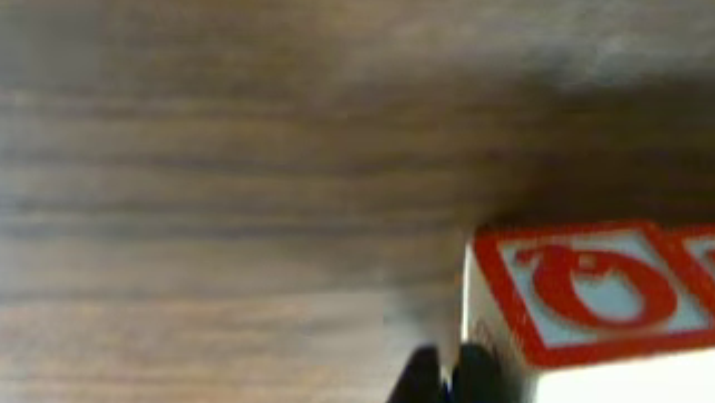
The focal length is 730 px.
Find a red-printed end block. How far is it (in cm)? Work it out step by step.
Position in the image: (604, 299)
Opposite edges: (497, 301), (712, 285)
Size in the image = sqrt((712 - 497)**2 + (301 - 285)**2) = 216 px
Actual size ~ 2.9 cm
Depth = focal length * actual size / size in the image = 730 * 2.9 / 216 = 9.8 cm
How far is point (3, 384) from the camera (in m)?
0.100
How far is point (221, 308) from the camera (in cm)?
10.3
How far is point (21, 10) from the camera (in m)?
0.083
